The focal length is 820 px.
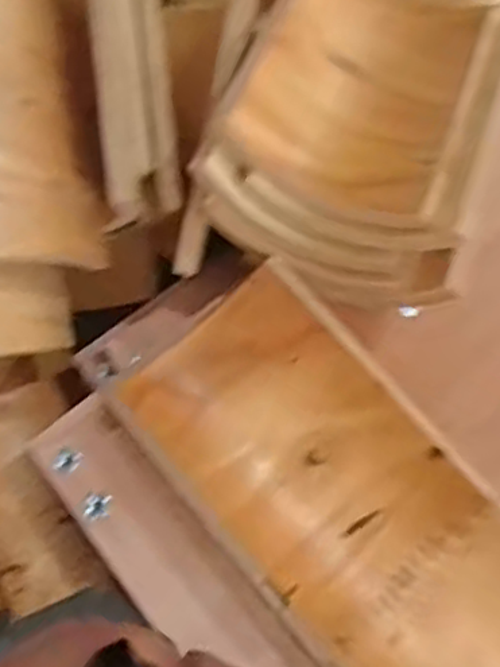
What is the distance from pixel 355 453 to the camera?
543 mm

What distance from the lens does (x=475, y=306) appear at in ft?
1.936

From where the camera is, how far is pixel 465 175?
508 mm

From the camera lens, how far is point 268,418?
1.784ft

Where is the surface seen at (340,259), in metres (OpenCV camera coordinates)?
(0.057, -0.049, 0.534)

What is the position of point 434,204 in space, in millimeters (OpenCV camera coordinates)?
(109, -79, 501)

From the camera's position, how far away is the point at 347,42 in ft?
1.798

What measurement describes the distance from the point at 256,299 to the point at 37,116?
18.8 cm

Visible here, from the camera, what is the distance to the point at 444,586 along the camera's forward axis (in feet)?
1.756

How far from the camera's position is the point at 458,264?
1.707ft

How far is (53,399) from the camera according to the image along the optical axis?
0.609 meters

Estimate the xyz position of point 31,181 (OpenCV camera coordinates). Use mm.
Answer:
(-136, -95, 495)

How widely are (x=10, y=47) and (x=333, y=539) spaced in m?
0.382

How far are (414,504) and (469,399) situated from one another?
0.088 m

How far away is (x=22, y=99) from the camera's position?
0.519 metres

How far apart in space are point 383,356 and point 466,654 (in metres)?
0.181

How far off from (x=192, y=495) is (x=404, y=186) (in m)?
0.231

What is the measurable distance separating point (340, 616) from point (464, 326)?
0.679 ft
